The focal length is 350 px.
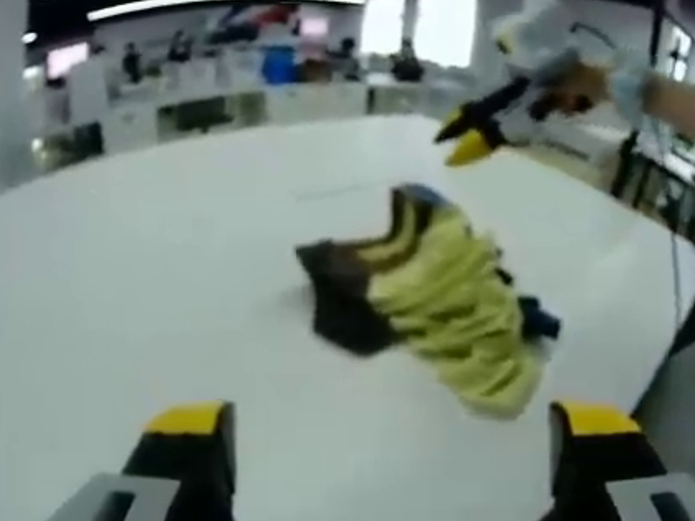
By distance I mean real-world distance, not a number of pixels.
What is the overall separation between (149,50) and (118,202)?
5.96 m

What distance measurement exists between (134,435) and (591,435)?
1.015 feet

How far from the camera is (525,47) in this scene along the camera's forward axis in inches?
10.12

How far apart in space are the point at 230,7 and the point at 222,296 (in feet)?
20.52

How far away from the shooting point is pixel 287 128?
3.507 ft

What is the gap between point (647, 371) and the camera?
277 mm

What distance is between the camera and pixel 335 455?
235 millimetres

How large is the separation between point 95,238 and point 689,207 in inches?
105.11

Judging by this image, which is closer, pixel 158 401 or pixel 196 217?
pixel 158 401

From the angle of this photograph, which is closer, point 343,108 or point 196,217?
point 196,217

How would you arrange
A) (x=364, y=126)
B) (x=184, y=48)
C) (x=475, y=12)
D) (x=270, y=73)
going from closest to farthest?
(x=364, y=126), (x=270, y=73), (x=475, y=12), (x=184, y=48)

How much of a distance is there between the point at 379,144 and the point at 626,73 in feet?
2.42

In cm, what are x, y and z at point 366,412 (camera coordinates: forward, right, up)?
(26.9, 1.3, -12.4)

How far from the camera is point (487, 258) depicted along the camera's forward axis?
0.34m

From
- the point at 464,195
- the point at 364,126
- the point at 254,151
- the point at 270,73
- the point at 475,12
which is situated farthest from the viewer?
the point at 475,12

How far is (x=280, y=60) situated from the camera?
222.7 centimetres

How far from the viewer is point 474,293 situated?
1.032ft

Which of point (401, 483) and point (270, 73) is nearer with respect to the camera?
point (401, 483)

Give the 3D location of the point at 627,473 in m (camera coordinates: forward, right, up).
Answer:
(0.054, 0.067, -0.054)

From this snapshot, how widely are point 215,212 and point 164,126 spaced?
221.9cm

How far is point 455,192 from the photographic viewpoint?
667 millimetres

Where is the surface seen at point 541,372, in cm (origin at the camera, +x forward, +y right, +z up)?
(29.5, 18.7, -11.2)

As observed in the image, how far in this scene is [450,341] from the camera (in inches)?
12.19
